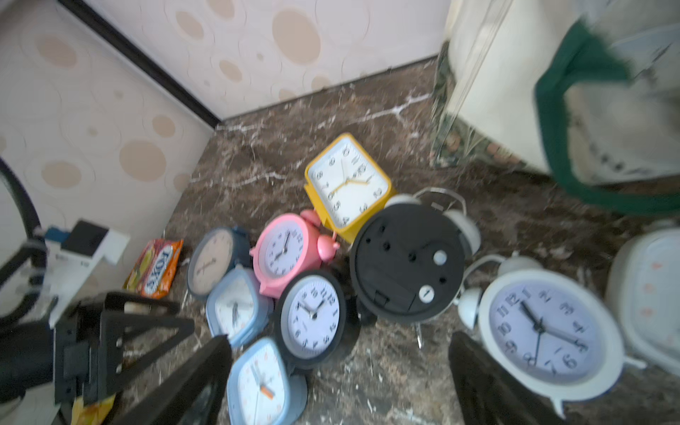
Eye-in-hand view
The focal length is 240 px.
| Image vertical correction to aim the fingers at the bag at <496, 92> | Up. |
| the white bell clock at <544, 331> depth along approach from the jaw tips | 6.8 cm. |
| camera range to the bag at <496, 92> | 20.3 cm. |
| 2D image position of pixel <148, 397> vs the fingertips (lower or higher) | Lower. |
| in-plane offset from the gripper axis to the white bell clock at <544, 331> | Right 16.2 cm and down 7.6 cm. |
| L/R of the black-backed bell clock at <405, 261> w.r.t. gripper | Right. |
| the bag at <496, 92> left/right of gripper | Right. |
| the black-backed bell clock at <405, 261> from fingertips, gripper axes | Right 6.7 cm, down 6.5 cm and forward 13.5 cm. |
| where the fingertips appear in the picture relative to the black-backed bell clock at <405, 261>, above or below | Below. |
